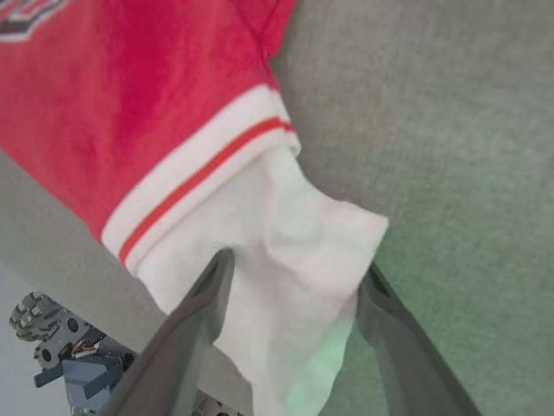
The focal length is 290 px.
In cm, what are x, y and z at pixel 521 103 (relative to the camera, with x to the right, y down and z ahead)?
(6.9, -3.0, 7.8)

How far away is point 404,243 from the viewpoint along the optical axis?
9.6 centimetres

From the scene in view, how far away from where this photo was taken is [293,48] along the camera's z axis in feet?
0.314

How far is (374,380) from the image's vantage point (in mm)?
111

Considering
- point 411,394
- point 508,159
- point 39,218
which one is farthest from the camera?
point 39,218

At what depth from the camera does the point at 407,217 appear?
94 millimetres

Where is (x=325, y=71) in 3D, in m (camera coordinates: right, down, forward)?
(0.016, -0.045, 0.094)

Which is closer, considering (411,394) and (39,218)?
(411,394)

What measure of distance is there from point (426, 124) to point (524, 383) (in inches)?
3.70

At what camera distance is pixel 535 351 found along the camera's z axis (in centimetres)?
8.9

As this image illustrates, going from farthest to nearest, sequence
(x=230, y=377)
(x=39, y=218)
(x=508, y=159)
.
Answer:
(x=39, y=218) → (x=230, y=377) → (x=508, y=159)

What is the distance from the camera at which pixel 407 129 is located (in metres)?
0.089

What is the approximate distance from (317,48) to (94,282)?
164 mm

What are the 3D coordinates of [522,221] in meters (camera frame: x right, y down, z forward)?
(0.074, 0.004, 0.083)

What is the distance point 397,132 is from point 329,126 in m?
0.022

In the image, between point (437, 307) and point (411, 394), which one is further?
point (437, 307)

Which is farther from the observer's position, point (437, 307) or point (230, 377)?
point (230, 377)

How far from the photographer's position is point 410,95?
3.41 inches

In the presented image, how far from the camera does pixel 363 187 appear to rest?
0.097m

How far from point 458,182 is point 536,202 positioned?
0.87 inches

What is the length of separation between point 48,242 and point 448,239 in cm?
20.8

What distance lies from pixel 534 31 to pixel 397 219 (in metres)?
0.064

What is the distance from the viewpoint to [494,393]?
0.096 meters
